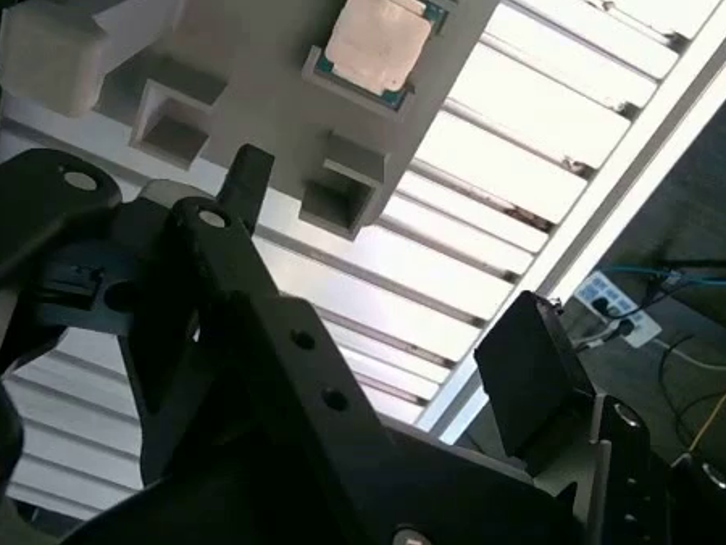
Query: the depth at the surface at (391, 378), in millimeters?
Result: Maybe 455 millimeters.
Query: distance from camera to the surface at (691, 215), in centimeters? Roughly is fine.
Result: 127 centimeters or so.
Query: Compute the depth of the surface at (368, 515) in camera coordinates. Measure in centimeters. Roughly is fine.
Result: The surface at (368, 515) sits about 6 centimeters away.
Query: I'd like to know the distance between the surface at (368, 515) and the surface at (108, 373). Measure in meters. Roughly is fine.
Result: Straight line: 0.44 meters.
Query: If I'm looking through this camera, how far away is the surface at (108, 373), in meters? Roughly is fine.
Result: Approximately 0.46 meters.
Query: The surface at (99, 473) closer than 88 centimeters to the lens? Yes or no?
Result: Yes.
